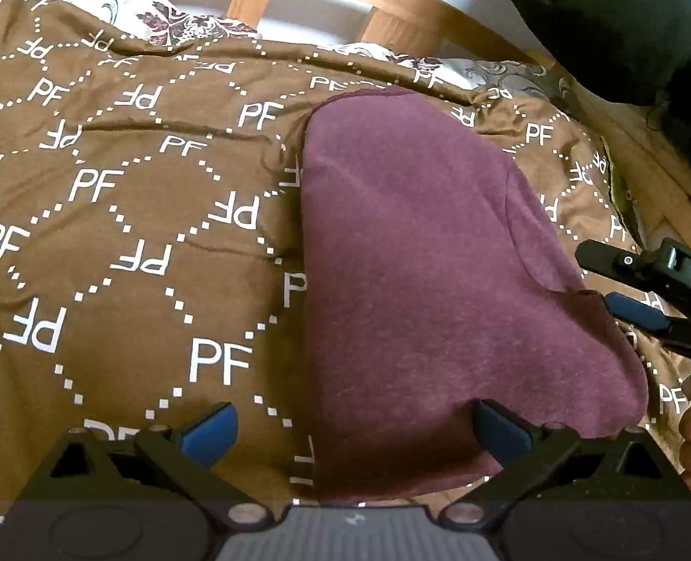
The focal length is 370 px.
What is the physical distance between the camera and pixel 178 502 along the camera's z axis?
5.5cm

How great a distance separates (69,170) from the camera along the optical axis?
0.627ft

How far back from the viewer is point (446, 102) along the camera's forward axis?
0.364 m

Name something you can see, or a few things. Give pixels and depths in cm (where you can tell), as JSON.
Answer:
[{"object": "floral sheet", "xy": [178, 20]}, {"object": "maroon garment", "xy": [418, 269], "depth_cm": 16.8}, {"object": "black jacket", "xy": [643, 34]}, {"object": "brown PF-patterned blanket", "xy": [103, 248], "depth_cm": 17.8}]

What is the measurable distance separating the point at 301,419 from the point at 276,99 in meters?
0.244

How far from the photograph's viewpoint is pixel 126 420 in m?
0.138

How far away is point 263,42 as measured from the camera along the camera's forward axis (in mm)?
317

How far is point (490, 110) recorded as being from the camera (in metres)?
0.369

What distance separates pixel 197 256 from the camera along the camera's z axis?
20.5 centimetres

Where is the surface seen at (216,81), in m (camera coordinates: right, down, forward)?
(-0.107, -0.168, 0.263)

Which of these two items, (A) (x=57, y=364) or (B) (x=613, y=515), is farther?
(A) (x=57, y=364)

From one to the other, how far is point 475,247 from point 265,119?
188 mm

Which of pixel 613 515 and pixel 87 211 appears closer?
pixel 613 515

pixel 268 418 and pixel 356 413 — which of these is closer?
pixel 356 413

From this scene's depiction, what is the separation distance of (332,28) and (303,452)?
20.89 inches

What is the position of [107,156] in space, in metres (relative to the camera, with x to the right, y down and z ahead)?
(-0.165, -0.090, 0.209)

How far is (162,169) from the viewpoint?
0.733 feet

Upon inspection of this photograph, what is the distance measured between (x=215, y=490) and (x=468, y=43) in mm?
637
